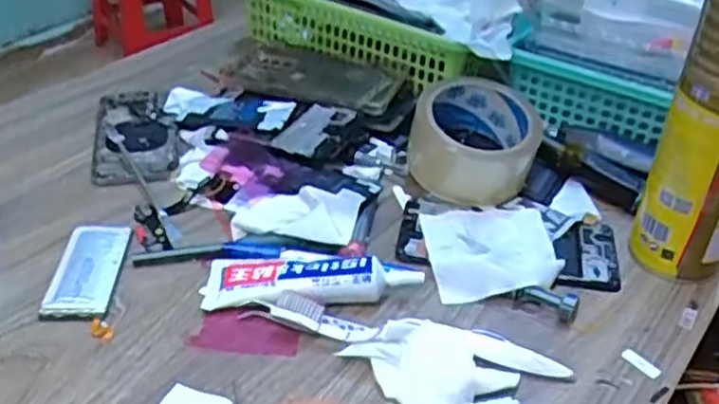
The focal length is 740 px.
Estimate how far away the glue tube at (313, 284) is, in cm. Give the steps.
Opposite edges: (199, 289), (424, 278)
Real size ≈ 14.8 cm
Size in pixels = √((424 - 199)² + (289 - 278)²) = 225 px
Distance from the camera = focal length · real size / size in pixels = 740 · 14.8 / 225 = 48.7 cm
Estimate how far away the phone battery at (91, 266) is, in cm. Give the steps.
Opposite edges: (39, 317), (131, 229)
Real size ≈ 8.7 cm
Size in pixels = √((131 - 39)² + (317 - 229)²) = 127 px
Distance from the camera = focal length · real size / size in pixels = 740 · 8.7 / 127 = 50.7 cm
